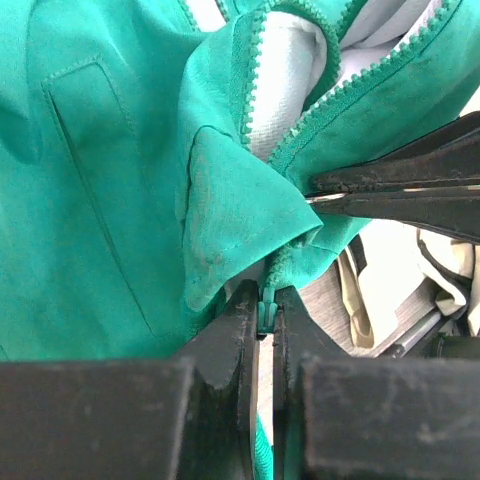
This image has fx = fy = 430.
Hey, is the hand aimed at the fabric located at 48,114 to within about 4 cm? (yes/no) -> no
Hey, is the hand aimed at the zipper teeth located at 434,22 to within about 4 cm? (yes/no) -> no
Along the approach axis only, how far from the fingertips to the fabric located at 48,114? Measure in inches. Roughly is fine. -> The along-axis distance from the fingertips to the fabric located at 48,114 works out to 2 in.
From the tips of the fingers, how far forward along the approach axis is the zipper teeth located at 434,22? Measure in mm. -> The remaining forward travel before the fingers are even with the zipper teeth located at 434,22 is 54 mm.
